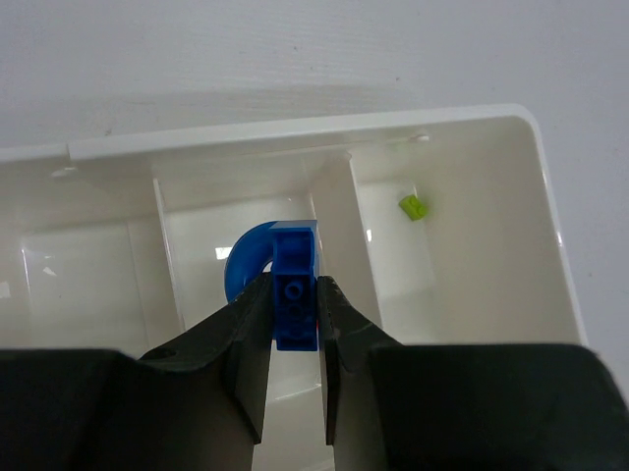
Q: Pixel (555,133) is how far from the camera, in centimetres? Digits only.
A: 31.6
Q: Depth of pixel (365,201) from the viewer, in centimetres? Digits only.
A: 25.3
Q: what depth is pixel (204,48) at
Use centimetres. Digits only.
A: 23.5
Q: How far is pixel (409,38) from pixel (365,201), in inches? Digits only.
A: 5.2
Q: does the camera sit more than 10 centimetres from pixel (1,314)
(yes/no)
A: Yes
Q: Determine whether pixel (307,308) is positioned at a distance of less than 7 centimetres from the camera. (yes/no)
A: No
